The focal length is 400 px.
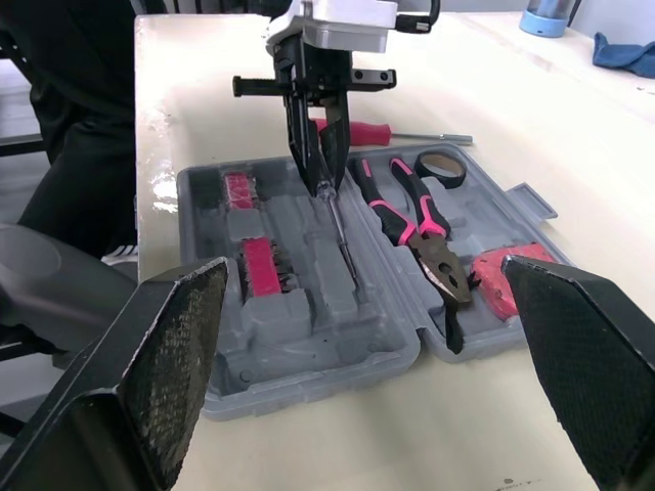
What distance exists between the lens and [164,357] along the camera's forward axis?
64 millimetres

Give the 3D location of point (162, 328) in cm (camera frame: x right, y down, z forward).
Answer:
(-2.6, 1.3, 6.3)

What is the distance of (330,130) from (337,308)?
0.129 meters

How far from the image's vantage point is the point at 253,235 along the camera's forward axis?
263 millimetres

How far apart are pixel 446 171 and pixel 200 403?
298 millimetres

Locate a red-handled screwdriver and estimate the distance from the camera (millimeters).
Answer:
(380, 132), 371 millimeters

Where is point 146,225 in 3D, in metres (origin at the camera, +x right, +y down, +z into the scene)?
(-0.129, -0.017, 0.285)

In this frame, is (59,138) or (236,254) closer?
(236,254)

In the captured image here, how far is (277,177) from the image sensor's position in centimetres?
31.5

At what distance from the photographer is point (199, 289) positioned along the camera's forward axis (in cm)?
7.9

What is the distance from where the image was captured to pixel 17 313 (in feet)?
1.143

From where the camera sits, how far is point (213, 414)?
185 millimetres

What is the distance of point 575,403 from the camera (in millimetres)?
73

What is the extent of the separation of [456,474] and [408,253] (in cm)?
12.9

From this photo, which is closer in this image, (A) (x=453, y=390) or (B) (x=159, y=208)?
(A) (x=453, y=390)

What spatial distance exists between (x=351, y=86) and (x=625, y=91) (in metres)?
0.492

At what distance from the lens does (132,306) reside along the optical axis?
0.218ft

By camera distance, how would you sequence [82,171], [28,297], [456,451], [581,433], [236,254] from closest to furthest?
[581,433] → [456,451] → [236,254] → [28,297] → [82,171]
